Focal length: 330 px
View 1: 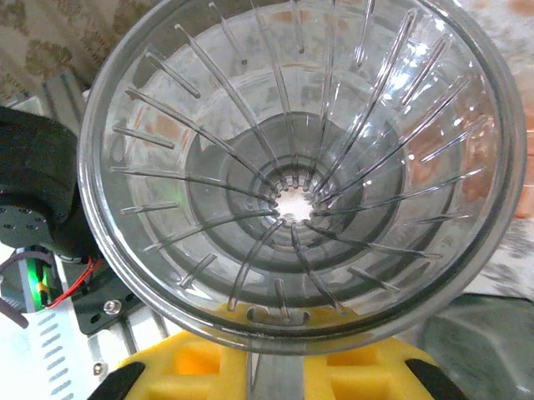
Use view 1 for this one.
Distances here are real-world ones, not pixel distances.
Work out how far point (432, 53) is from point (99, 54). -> 563 millimetres
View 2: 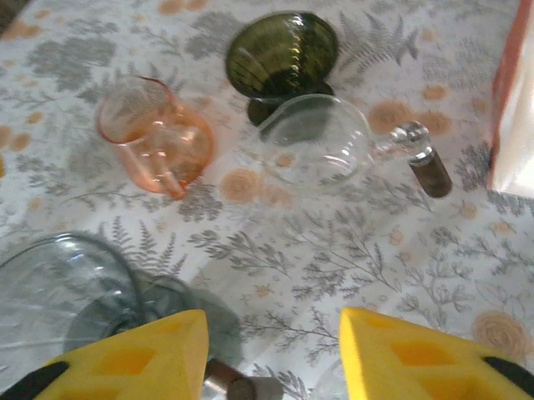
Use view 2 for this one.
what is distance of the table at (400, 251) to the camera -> 290 millimetres
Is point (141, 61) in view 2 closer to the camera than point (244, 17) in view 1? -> No
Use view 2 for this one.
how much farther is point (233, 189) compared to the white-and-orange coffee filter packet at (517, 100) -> 110 millimetres
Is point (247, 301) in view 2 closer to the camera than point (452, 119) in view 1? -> No
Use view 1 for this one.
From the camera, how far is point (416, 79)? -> 93 millimetres
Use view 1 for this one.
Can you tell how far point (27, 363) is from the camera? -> 288 millimetres
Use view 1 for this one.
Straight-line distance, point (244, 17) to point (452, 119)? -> 67 millimetres
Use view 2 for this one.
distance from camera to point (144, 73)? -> 436 millimetres
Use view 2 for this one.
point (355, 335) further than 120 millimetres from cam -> No
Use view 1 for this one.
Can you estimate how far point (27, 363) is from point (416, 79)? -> 372 millimetres
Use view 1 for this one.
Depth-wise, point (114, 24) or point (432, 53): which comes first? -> Point (432, 53)
